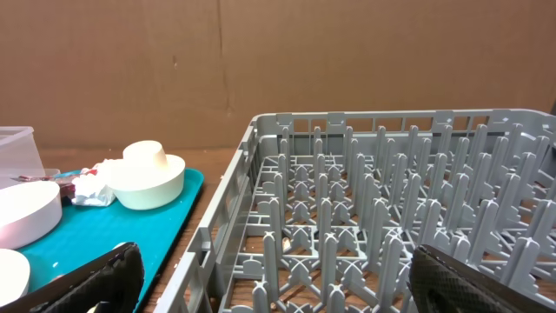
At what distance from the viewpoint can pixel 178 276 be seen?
195 mm

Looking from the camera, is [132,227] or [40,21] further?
[40,21]

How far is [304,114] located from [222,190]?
0.809 feet

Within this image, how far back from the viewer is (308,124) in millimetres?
483

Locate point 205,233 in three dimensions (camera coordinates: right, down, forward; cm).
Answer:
(-5.9, 6.6, 23.9)

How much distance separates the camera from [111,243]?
37.1 centimetres

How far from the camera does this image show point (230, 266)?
300mm

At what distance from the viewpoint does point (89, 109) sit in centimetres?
63.6

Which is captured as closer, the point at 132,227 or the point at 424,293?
the point at 424,293

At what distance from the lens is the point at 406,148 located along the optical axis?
441 millimetres

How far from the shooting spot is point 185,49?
0.561 metres

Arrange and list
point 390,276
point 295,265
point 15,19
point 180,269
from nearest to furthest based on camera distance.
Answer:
point 180,269, point 390,276, point 295,265, point 15,19

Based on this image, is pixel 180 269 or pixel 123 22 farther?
pixel 123 22

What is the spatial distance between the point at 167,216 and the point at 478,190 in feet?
1.415

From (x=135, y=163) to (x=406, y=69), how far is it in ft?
1.699

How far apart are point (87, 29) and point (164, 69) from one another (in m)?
0.166

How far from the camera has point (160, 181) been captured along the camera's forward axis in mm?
420

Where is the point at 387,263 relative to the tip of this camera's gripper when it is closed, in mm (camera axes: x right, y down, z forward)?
(93, 55, 139)

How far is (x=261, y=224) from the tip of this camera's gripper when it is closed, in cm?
28.5

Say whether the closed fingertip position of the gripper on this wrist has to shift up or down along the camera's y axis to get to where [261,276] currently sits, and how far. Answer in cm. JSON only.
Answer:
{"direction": "down", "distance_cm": 9.7}

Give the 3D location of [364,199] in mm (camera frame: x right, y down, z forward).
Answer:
(107, 53, 337)

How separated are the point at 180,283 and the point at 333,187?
0.258 metres

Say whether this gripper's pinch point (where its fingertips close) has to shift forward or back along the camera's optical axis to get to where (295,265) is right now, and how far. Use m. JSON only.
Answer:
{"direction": "forward", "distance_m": 0.198}

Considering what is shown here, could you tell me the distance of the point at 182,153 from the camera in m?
0.634

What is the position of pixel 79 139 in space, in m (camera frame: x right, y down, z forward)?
(-0.472, -0.038, 0.673)

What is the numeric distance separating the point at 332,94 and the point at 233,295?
429 millimetres

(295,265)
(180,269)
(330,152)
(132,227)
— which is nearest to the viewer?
(180,269)
